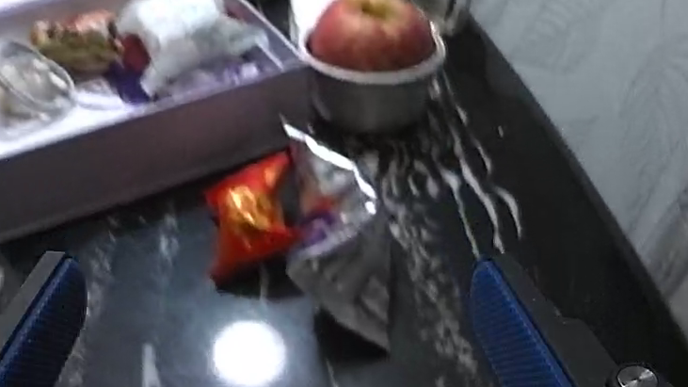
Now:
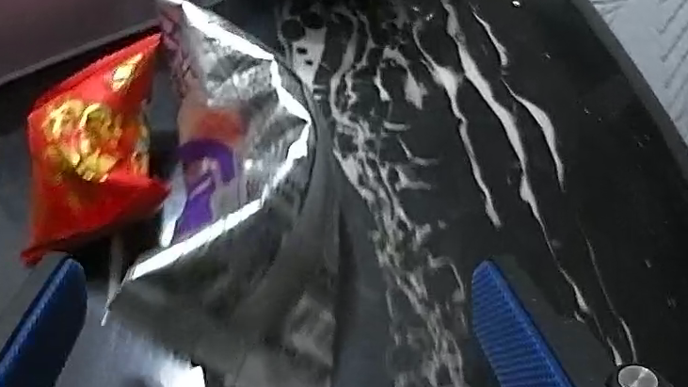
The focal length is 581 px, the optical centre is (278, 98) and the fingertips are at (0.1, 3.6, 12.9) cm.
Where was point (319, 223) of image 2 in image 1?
[380, 247]
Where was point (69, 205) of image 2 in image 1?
[244, 246]
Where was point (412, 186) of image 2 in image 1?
[430, 239]
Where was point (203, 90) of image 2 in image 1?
[318, 184]
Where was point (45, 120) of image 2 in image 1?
[226, 198]
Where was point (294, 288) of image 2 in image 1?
[366, 276]
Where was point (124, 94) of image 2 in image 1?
[272, 185]
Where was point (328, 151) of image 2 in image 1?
[385, 210]
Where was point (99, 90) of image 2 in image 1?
[256, 183]
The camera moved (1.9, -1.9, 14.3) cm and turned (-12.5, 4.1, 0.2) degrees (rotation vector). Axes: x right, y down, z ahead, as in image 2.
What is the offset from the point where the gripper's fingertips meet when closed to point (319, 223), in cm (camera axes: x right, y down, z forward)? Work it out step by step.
Same point in image 1: (380, 247)
Lens distortion: small
Without the rotation = (380, 247) rotated by (12.5, -4.1, -0.2) degrees = (335, 116)
Shift in y = 116 - 223 = -107 px
Pixels from centre = 116 - 98 = 18 px
Depth = (focal length · move down - pixels from centre · move ahead) / shift = (581 · (-1.9) - 18 · 14.3) / (-107) = (-1103.9 - 257.4) / (-107) = -1361.3 / (-107) = 12.7 cm
Right of the camera = (x - centre x) · depth / focal length = (319 - 278) · 12.7 / 581 = 0.9 cm
Down from the camera = (y - centre y) · depth / focal length = (223 - 98) · 12.7 / 581 = 2.7 cm
From the fingertips = (right, down, depth) - fingertips = (0.9, 2.7, 12.7) - (0.1, 3.6, 12.9) = (0.8, -0.9, -0.2) cm
Between the fingers? yes
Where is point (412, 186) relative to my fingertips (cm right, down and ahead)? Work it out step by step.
Same point in image 1: (430, 239)
Lens distortion: too large to triangulate
Depth ≈ 17.9 cm
Right of the camera = (x - centre x) · depth / focal length = (412 - 278) · 17.9 / 581 = 4.1 cm
Down from the camera = (y - centre y) · depth / focal length = (186 - 98) · 17.9 / 581 = 2.7 cm
From the fingertips = (right, down, depth) - fingertips = (4.1, 2.7, 17.9) - (0.1, 3.6, 12.9) = (4.0, -0.9, 5.0) cm
Between the fingers? no
